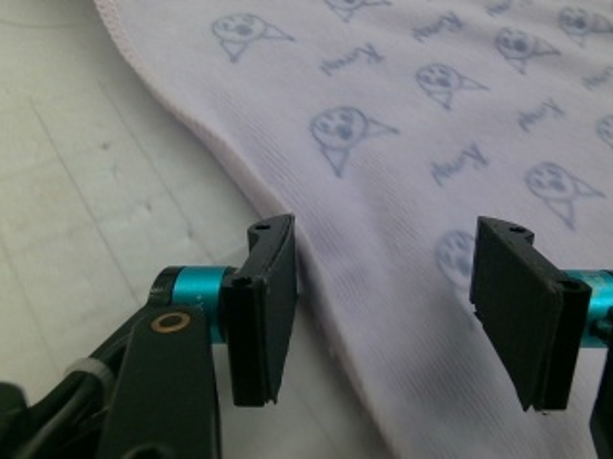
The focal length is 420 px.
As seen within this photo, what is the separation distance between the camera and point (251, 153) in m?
0.133

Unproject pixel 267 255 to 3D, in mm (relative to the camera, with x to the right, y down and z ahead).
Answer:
(-7, 5, 79)

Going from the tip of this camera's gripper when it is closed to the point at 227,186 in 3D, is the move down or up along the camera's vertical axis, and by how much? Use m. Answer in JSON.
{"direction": "up", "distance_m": 0.020}

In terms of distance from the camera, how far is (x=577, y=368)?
0.092 metres

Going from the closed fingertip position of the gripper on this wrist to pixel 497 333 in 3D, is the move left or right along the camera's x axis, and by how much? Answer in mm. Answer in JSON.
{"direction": "right", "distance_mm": 19}

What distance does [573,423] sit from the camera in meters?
0.085

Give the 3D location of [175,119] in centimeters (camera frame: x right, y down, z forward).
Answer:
(-4.1, -3.5, 13.7)

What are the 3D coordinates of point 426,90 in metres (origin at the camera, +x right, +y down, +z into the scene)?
(0.048, -0.056, 0.162)

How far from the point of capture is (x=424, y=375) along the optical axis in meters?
0.103

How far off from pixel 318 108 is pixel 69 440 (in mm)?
121

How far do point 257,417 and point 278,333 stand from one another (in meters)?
0.028

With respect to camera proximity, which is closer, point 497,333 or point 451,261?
point 497,333

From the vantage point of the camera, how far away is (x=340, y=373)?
10.1 cm

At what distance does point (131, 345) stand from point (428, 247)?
87mm

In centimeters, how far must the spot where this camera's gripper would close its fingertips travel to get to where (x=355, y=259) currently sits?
0.9

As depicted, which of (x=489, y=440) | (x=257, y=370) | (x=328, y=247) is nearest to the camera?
(x=257, y=370)

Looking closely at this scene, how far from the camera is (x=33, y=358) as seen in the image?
0.312 ft

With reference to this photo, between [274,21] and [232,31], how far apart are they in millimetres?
19

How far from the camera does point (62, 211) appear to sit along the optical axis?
0.115 metres

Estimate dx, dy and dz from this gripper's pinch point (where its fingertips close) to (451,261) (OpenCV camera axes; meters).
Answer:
(0.023, 0.002, 0.010)

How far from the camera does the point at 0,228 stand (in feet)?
0.362

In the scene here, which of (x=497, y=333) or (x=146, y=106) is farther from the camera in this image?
(x=146, y=106)

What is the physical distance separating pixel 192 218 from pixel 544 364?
0.302 ft

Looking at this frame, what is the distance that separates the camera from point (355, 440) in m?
0.093

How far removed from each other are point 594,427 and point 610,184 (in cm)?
12.0

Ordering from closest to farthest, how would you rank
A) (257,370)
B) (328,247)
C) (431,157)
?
(257,370)
(328,247)
(431,157)

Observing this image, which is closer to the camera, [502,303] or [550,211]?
[502,303]
